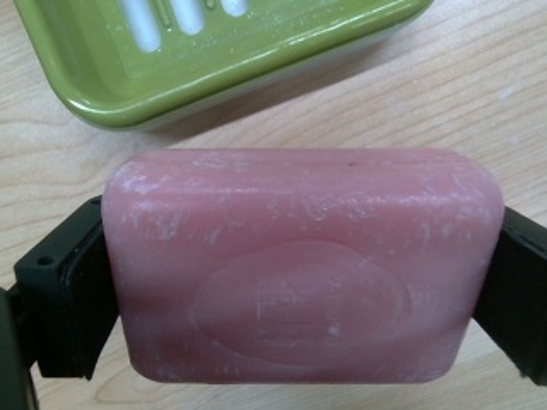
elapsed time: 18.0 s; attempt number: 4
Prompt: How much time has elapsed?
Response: 18.0 s

Prompt: How far off is pixel [289, 374] from whoever took this picture? Roughly is fine.
Response: 83 mm

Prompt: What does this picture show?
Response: A pink bar of soap is held between two black gripper fingers above a light wooden surface, with a green slotted dish nearby.

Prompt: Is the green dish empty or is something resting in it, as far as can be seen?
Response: The visible part of the green dish is empty.

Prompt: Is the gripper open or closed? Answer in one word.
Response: Closed

